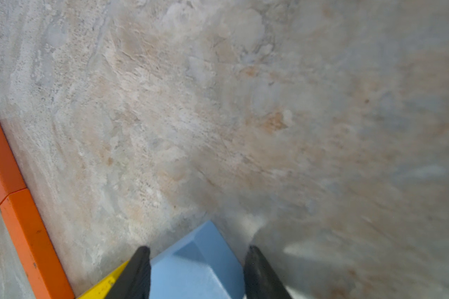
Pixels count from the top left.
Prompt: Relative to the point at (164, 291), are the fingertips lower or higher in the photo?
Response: Higher

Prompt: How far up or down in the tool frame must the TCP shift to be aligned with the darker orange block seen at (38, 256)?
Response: 7.3 cm down

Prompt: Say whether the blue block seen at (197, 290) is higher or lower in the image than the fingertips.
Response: Lower

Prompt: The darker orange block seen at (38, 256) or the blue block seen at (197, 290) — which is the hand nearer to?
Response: The blue block

